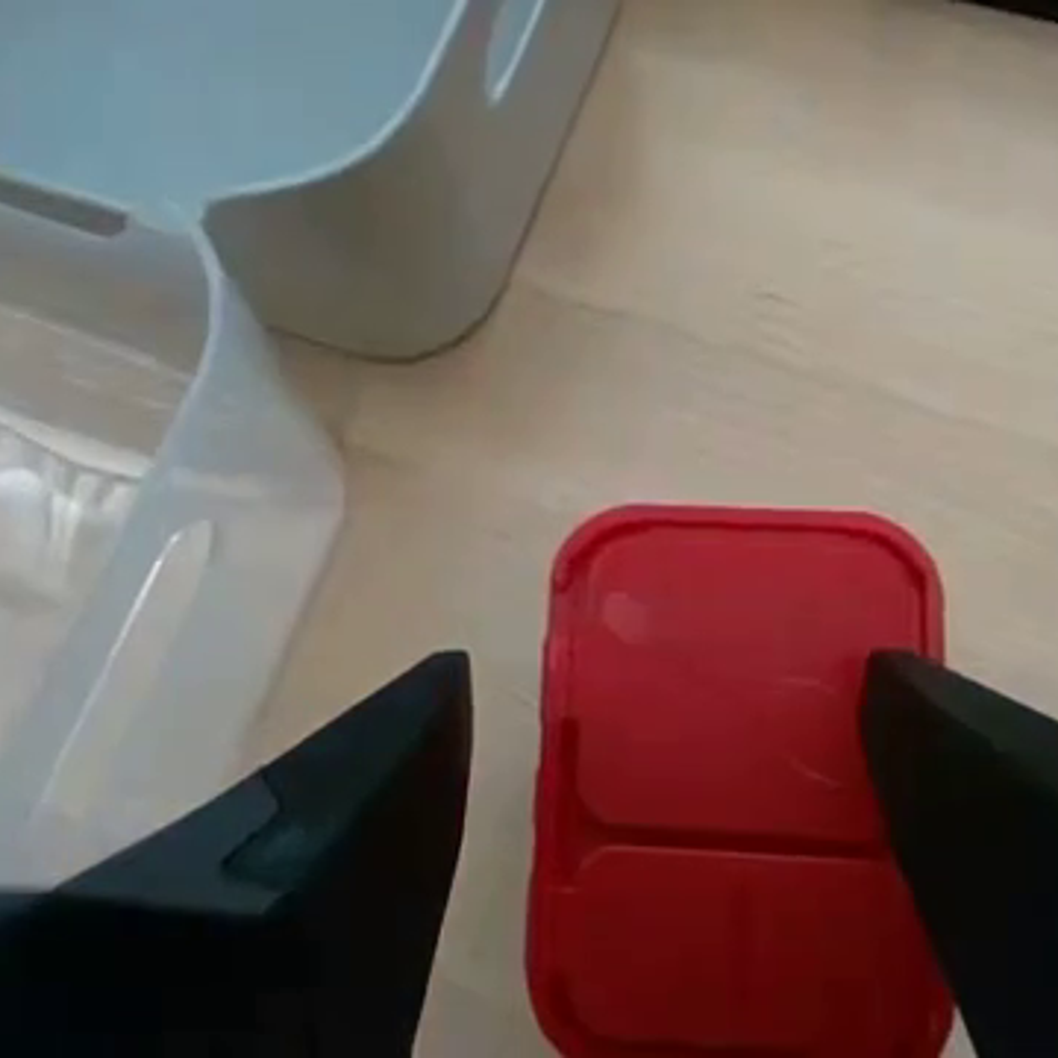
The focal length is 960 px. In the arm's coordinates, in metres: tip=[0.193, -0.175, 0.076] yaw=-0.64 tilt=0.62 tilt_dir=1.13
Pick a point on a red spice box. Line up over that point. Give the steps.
Red spice box: at (739, 771)
Where the gripper would land: (672, 699)
Offset right in the image ≈ 0.007 m
Offset up in the image ≈ -0.008 m
Image right, in the arm's axes = (cos(yaw), sin(yaw)) = (cos(-0.64), sin(-0.64)) = (0.802, -0.597)
Image up, in the arm's axes = (-sin(yaw), cos(yaw)) = (0.597, 0.802)
Move = offset right · image right + offset up · image up = 0.007 · (0.802, -0.597) + (-0.008) · (0.597, 0.802) = (0.001, -0.011) m
Target = tip + move = (0.193, -0.175) + (0.001, -0.011) = (0.194, -0.186) m
Length of the move = √(0.001² + (-0.011)²) = 0.011 m
Already lined up (within 0.02 m)? 0.011 < 0.02, so yes
